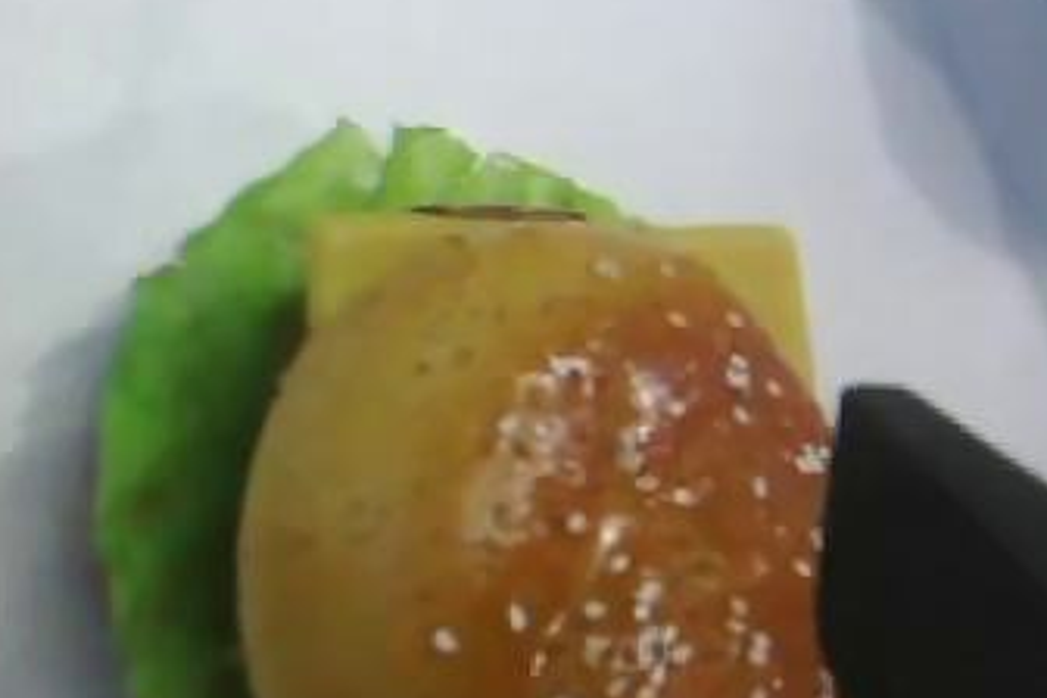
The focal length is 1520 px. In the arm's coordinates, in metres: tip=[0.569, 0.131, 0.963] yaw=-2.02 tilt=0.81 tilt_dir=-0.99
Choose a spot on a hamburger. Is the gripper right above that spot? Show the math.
Hamburger: pixel (537, 593)
Spot straight below the gripper: (16, 617)
Offset right in the image ≈ 0.035 m
Offset up in the image ≈ 0.000 m
Image right, in the arm's axes = (cos(yaw), sin(yaw)) = (cos(-2.02), sin(-2.02)) = (-0.434, -0.901)
Image up, in the arm's axes = (-sin(yaw), cos(yaw)) = (0.901, -0.434)
Move = offset right · image right + offset up · image up = 0.035 · (-0.434, -0.901) + 0.000 · (0.901, -0.434) = (-0.015, -0.032) m
Goal = tip + move = (0.569, 0.131) + (-0.015, -0.032) = (0.554, 0.099) m
Length of the move = √((-0.015)² + (-0.032)²) = 0.035 m
Lined up (within 0.02 m)? 0.035 ≥ 0.02, so no
